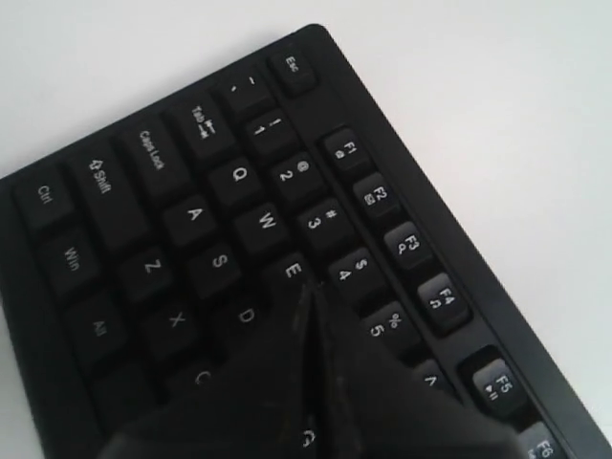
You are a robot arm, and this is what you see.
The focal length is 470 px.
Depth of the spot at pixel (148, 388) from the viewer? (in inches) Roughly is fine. Looking through the camera, the spot at pixel (148, 388) is about 6 inches away.
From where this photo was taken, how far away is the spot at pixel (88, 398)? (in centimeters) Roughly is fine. The distance from the camera to the spot at pixel (88, 398) is 14 centimeters.
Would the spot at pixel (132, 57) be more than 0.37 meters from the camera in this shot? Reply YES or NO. NO
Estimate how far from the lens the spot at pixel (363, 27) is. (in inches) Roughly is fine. Looking through the camera, the spot at pixel (363, 27) is about 8 inches away.
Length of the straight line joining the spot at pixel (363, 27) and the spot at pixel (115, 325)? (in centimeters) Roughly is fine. The distance from the spot at pixel (363, 27) to the spot at pixel (115, 325) is 15 centimeters.
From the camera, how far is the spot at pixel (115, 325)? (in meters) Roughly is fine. The spot at pixel (115, 325) is at a depth of 0.15 meters.
